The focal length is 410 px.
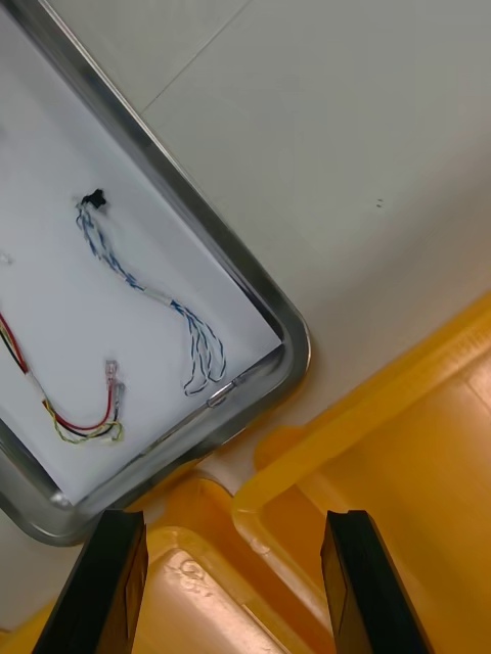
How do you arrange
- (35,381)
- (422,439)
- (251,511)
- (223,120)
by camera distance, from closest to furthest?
(251,511)
(223,120)
(422,439)
(35,381)

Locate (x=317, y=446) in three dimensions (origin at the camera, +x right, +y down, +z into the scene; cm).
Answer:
(4.2, 6.2, 21.0)

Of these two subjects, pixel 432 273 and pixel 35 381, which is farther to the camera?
pixel 35 381

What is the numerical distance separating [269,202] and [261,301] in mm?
62

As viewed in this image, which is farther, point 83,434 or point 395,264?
point 83,434

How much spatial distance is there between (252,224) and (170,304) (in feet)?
0.249

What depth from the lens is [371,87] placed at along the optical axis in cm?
23.3

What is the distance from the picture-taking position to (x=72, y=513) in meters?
0.306

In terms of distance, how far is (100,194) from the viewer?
266 millimetres

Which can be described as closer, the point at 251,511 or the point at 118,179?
the point at 251,511

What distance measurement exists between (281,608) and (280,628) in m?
0.010

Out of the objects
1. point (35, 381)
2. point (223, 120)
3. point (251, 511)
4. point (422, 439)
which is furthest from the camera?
point (35, 381)

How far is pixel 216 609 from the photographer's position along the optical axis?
1.035ft

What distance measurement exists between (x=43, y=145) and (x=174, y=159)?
0.294ft

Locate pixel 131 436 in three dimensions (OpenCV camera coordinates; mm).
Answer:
(-78, 81, 298)

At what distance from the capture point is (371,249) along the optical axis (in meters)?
0.250

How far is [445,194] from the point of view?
0.238m

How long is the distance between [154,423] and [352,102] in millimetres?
246

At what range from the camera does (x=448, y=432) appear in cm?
26.5

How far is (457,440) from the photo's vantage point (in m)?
0.265

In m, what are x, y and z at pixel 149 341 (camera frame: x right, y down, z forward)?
(-0.060, 0.011, 0.281)

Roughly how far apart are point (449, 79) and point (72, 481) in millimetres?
371

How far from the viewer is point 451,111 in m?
0.229
